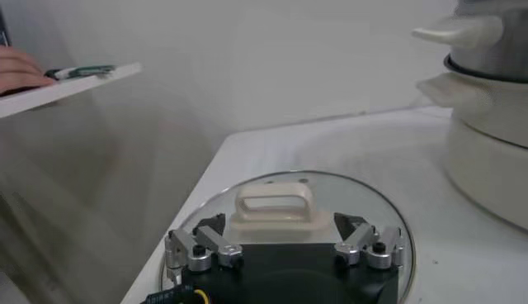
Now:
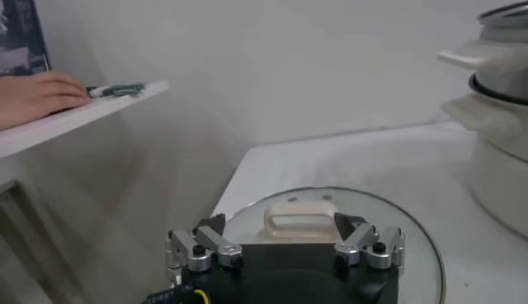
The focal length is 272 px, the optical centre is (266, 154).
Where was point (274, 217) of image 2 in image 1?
[246, 199]
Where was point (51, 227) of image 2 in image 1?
[23, 220]
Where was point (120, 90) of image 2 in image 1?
[85, 70]
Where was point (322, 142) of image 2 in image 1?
[302, 128]
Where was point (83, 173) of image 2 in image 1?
[56, 163]
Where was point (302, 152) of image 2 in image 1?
[281, 137]
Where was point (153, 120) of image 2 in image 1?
[127, 106]
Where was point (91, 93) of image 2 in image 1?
[57, 75]
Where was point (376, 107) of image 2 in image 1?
[356, 92]
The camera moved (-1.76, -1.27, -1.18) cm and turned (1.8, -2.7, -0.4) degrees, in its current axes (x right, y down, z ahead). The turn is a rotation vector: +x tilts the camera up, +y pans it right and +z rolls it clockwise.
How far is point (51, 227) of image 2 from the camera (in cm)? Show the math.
In image 1: (23, 220)
Lens distortion: small
Corrected for the turn = (23, 220) rotated by (-1.8, 2.7, 0.4) degrees = (43, 225)
Disparity in x = 43 - 51 = -8 px, too small to triangulate
Depth by eye ≈ 96.7 cm
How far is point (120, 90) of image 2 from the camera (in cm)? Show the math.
In image 1: (85, 70)
Lens distortion: small
Corrected for the turn = (85, 70) rotated by (-1.8, 2.7, 0.4) degrees = (105, 80)
Disparity in x = 105 - 120 = -15 px
Pixels from centre = 105 - 266 = -161 px
Depth = (focal length * move right - pixels from centre * move ahead) / disparity = (272 * (-1.76) - (-161) * (-1.18)) / (-15) = (-478.72 - 189.98) / (-15) = -668.7 / (-15) = 44.6 cm
